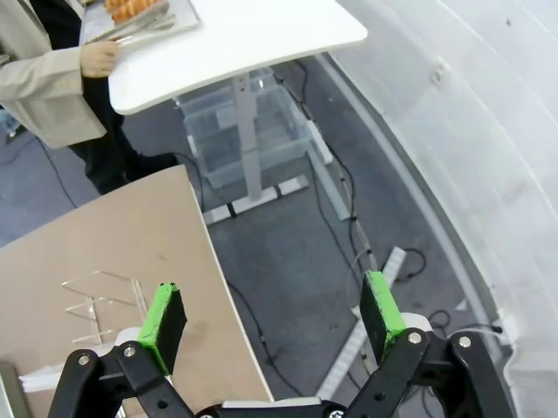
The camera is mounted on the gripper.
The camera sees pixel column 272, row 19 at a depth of 25.4 in.
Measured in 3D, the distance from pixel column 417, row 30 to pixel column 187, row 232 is 45.3 in.
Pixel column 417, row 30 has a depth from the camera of 39.7 in.
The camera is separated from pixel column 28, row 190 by 57.4 in.
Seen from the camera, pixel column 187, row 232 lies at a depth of 17.6 in.
